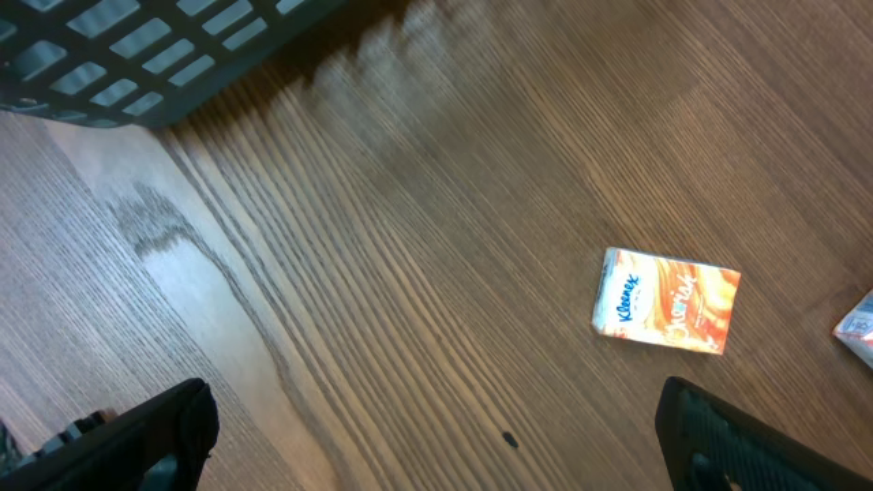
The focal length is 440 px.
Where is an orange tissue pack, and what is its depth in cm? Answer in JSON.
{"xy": [664, 298], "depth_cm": 25.6}
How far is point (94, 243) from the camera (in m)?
0.30
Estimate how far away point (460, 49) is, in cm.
29.3
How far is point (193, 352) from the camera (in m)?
0.29
